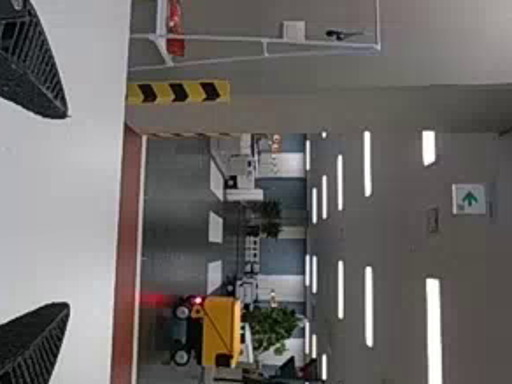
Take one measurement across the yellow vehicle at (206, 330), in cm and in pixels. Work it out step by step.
Real span ≈ 73.5 cm
Edge pixels: (206, 297), (206, 365)
Span in pixels = 365 - 297 = 68 px
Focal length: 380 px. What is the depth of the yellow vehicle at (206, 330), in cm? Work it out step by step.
Distance from the camera = focal length * real span / span in pixels = 380 * 73.5 / 68 = 410.7 cm
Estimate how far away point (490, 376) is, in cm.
281.1
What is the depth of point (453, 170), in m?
3.451
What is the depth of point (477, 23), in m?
2.036
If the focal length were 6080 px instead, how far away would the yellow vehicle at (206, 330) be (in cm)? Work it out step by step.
Distance from the camera = focal length * real span / span in pixels = 6080 * 73.5 / 68 = 6571.8 cm
